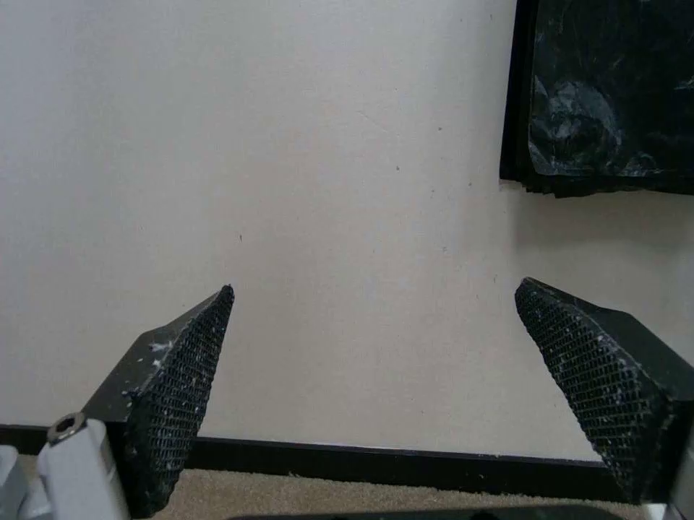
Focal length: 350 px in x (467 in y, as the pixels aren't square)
Q: depth from camera for the surface at 623,138
A: 0.416 m
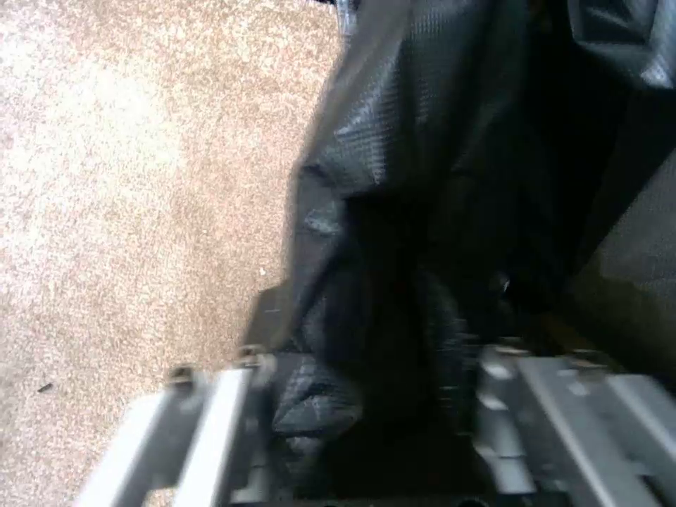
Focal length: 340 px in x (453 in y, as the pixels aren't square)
Q: depth from camera for the surface at 120,120
A: 0.385 m
